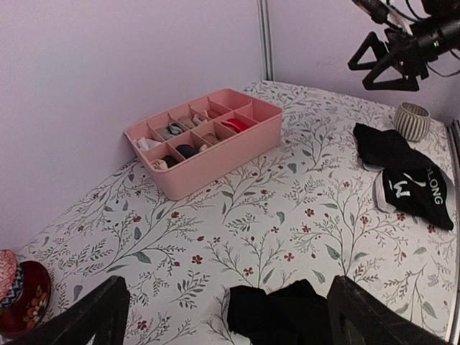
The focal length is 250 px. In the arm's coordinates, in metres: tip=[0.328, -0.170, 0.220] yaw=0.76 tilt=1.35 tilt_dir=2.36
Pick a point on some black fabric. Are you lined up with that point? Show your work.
Black fabric: at (291, 315)
Going straight down, the gripper lands: below the picture
Offset right in the picture: about 0.048 m
Offset up in the picture: about 0.040 m
Picture right, in the arm's axes = (cos(yaw), sin(yaw)) = (cos(0.76), sin(0.76)) = (0.725, 0.689)
Picture up, in the arm's axes = (-sin(yaw), cos(yaw)) = (-0.689, 0.725)
Move = offset right * picture right + offset up * picture up = 0.048 * (0.725, 0.689) + 0.040 * (-0.689, 0.725) = (0.007, 0.062) m
New position = tip + move = (0.328, -0.170) + (0.007, 0.062) = (0.335, -0.108) m
Distance to move = sqrt(0.007^2 + 0.062^2) = 0.062 m
Lined up (within 0.02 m)? 0.062 >= 0.02, so no
